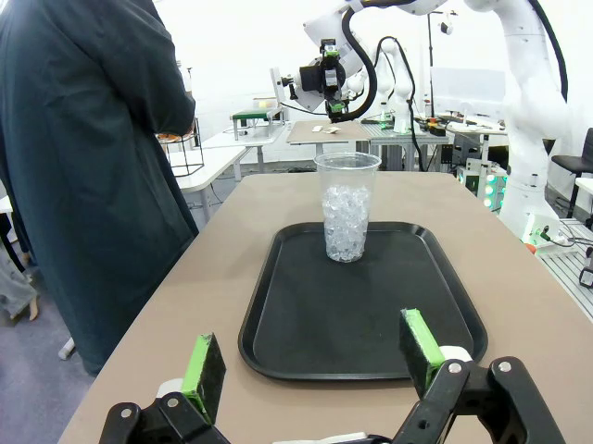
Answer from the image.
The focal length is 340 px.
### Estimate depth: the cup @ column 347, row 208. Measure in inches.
17.5 inches

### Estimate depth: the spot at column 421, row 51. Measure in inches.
122.0 inches

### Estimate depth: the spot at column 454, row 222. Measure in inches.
23.3 inches

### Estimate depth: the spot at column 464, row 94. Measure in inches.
82.4 inches

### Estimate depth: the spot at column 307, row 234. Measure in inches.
23.0 inches

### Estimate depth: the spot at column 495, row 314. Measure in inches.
14.0 inches

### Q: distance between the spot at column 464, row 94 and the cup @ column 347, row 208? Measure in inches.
87.2 inches

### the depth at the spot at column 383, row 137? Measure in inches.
87.8 inches

